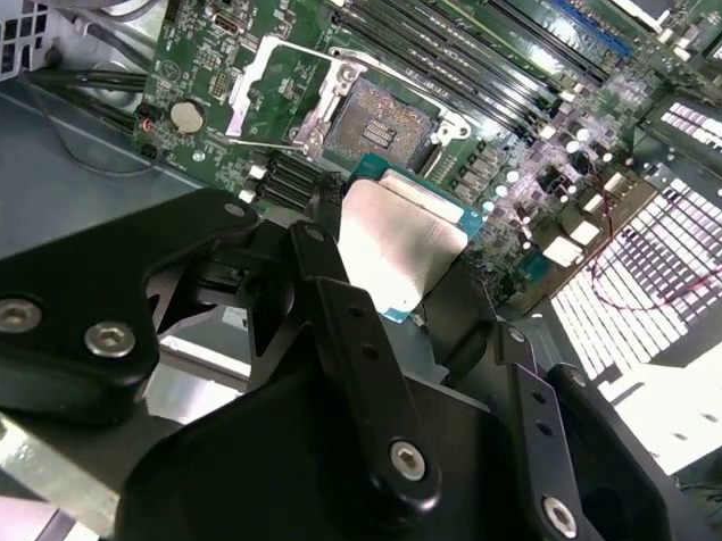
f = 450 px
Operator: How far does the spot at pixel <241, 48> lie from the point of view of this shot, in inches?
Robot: Looks like 10.5 inches.
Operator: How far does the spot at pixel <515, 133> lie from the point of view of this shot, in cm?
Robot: 29.1 centimeters, roughly.
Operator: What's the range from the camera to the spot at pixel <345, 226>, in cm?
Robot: I'd say 14.4 centimeters.
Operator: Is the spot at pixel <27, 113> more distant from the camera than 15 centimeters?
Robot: Yes
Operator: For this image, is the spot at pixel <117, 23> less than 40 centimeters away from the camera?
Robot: Yes
